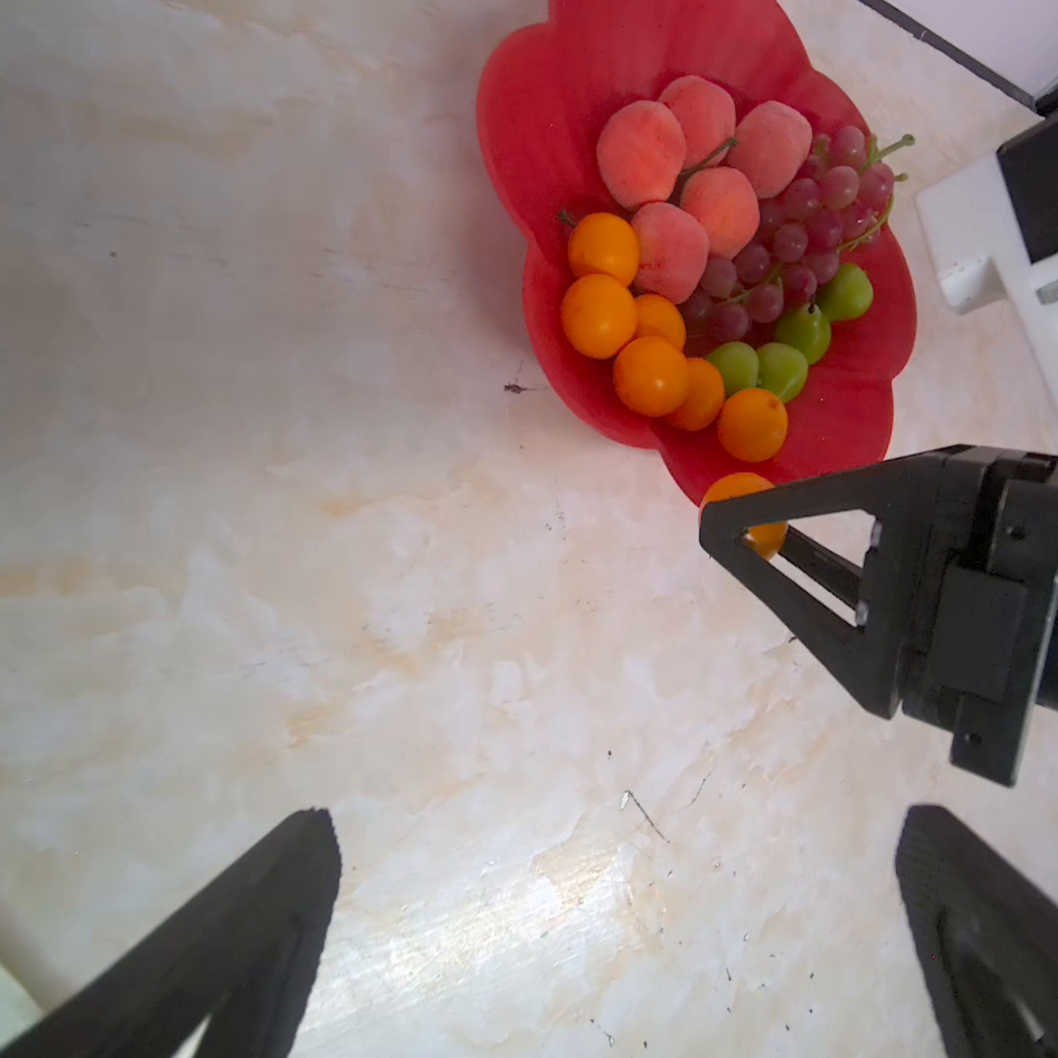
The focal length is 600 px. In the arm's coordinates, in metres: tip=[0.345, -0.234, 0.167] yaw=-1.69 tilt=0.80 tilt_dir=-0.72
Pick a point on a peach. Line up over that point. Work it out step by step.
Peach: at (642, 142)
Where the gripper would land: (401, 710)
Offset right in the image ≈ 0.083 m
Offset up in the image ≈ 0.227 m
Image right, in the arm's axes = (cos(yaw), sin(yaw)) = (cos(-1.69), sin(-1.69)) = (-0.119, -0.993)
Image up, in the arm's axes = (-sin(yaw), cos(yaw)) = (0.993, -0.119)
Move = offset right × image right + offset up × image up = 0.083 × (-0.119, -0.993) + 0.227 × (0.993, -0.119) = (0.216, -0.109) m
Goal = tip + move = (0.345, -0.234) + (0.216, -0.109) = (0.561, -0.343) m
Length of the move = √(0.216² + (-0.109)²) = 0.242 m
Lined up already (within 0.02 m)? 0.242 ≥ 0.02, so no
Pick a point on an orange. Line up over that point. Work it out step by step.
Orange: at (600, 316)
Where the gripper would land: (401, 710)
Offset right in the image ≈ 0.064 m
Offset up in the image ≈ 0.147 m
Image right, in the arm's axes = (cos(yaw), sin(yaw)) = (cos(-1.69), sin(-1.69)) = (-0.119, -0.993)
Image up, in the arm's axes = (-sin(yaw), cos(yaw)) = (0.993, -0.119)
Move = offset right × image right + offset up × image up = 0.064 × (-0.119, -0.993) + 0.147 × (0.993, -0.119) = (0.138, -0.081) m
Goal = tip + move = (0.345, -0.234) + (0.138, -0.081) = (0.483, -0.315) m
Length of the move = √(0.138² + (-0.081)²) = 0.160 m
Lined up already (within 0.02 m)? 0.160 ≥ 0.02, so no
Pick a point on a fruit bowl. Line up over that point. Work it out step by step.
Fruit bowl: at (595, 60)
Where the gripper would land: (401, 710)
Offset right in the image ≈ 0.062 m
Offset up in the image ≈ 0.263 m
Image right, in the arm's axes = (cos(yaw), sin(yaw)) = (cos(-1.69), sin(-1.69)) = (-0.119, -0.993)
Image up, in the arm's axes = (-sin(yaw), cos(yaw)) = (0.993, -0.119)
Move = offset right × image right + offset up × image up = 0.062 × (-0.119, -0.993) + 0.263 × (0.993, -0.119) = (0.254, -0.093) m
Goal = tip + move = (0.345, -0.234) + (0.254, -0.093) = (0.599, -0.327) m
Length of the move = √(0.254² + (-0.093)²) = 0.270 m
Lined up already (within 0.02 m)? 0.270 ≥ 0.02, so no
